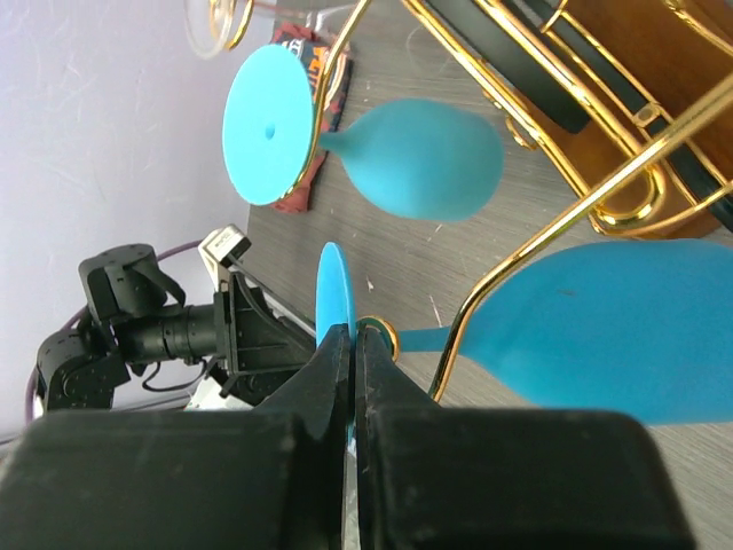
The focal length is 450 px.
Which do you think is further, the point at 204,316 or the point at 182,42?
the point at 182,42

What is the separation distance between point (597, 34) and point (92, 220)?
2.290ft

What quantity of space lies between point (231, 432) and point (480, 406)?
465 mm

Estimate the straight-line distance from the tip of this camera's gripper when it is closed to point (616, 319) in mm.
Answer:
90

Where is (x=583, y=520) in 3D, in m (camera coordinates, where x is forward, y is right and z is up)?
(0.029, 0.015, -0.016)

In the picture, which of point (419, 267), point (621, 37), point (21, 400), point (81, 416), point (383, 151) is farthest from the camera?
point (21, 400)

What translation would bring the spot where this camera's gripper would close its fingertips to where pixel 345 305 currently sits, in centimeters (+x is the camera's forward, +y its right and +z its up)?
(0.3, -0.3, 0.9)

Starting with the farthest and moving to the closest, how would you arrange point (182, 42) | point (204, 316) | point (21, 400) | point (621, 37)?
point (21, 400) > point (182, 42) > point (204, 316) > point (621, 37)

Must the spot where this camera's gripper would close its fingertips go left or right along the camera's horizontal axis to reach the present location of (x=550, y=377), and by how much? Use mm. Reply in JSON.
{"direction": "right", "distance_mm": 67}

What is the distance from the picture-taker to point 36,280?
26.56 inches

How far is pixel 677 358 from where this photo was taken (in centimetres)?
15.1

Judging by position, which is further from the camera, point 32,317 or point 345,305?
point 32,317

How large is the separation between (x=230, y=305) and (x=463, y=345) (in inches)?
12.89

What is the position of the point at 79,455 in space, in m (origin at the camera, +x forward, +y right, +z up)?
(0.032, -0.020, -0.013)

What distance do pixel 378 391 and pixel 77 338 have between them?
0.449 meters

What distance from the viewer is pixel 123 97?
0.652m

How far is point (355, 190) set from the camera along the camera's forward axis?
578 mm

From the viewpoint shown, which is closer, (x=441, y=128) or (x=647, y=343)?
(x=647, y=343)

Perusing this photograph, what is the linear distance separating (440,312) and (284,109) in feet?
1.083

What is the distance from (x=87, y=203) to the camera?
67.8 cm

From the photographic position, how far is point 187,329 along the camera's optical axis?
0.461m

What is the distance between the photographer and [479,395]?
46.3 cm

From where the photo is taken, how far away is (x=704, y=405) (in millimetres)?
156

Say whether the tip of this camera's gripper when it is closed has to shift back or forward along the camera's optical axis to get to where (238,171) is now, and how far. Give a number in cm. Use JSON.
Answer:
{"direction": "forward", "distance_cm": 8.3}

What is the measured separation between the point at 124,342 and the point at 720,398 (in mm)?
472

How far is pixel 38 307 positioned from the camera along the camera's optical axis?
0.691 meters

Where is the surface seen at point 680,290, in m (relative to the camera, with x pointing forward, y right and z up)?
(0.157, 0.113, -0.004)
